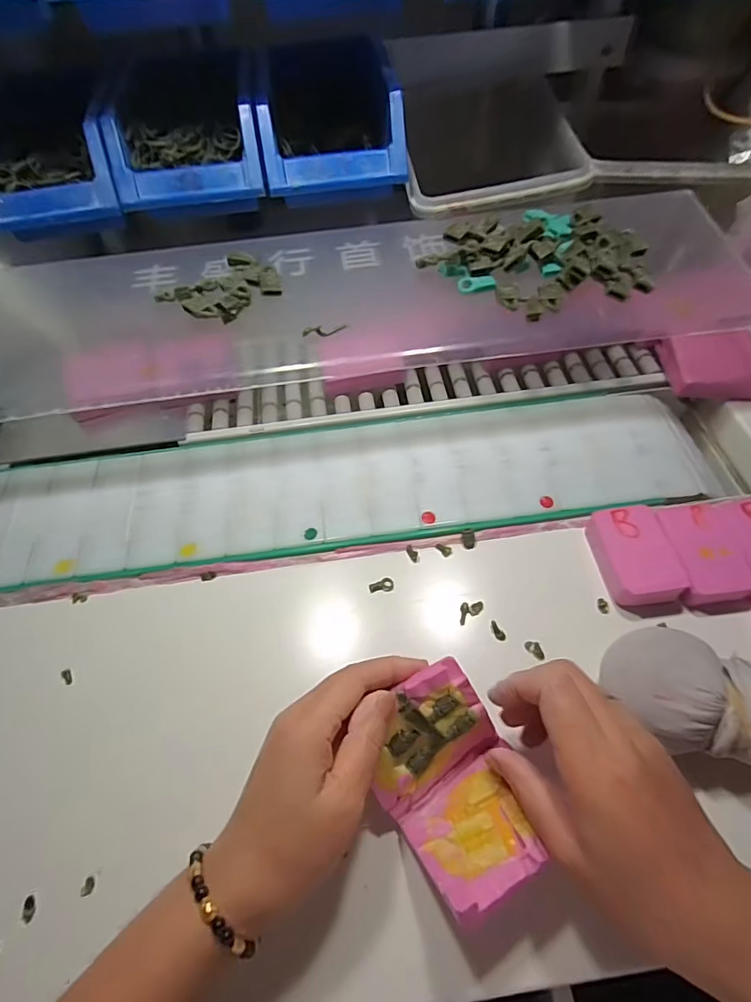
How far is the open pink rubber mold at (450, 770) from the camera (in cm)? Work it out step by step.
Edges: (394, 688), (512, 888)
Real size ~ 12.6 cm
Size in pixels = sqrt((512 - 394)**2 + (888 - 688)**2) = 232 px
Focal length ~ 500 px
Distance = focal length * real size / size in pixels = 500 * 12.6 / 232 = 27.2 cm
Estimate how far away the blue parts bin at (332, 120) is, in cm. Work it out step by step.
Edges: (332, 40), (332, 200)
Real size ~ 14.8 cm
Size in pixels = 200 - 40 = 160 px
Distance = focal length * real size / size in pixels = 500 * 14.8 / 160 = 46.2 cm
